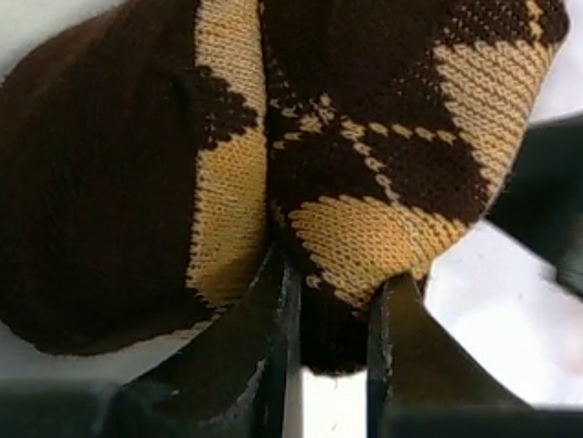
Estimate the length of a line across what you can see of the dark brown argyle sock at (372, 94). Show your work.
Actual span ≈ 4.7 cm
Opposite edges: (271, 99), (538, 87)
Span in the image = sqrt((538 - 271)^2 + (99 - 87)^2) = 267 px
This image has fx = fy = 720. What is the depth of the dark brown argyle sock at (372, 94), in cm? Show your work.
Depth = focal length * actual span / span in the image = 720 * 4.7 / 267 = 12.7 cm
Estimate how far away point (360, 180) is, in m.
0.123
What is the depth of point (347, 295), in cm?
12.1
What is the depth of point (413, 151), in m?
0.123
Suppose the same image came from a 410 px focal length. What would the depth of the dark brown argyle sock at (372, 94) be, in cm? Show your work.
Depth = focal length * actual span / span in the image = 410 * 4.7 / 267 = 7.2 cm
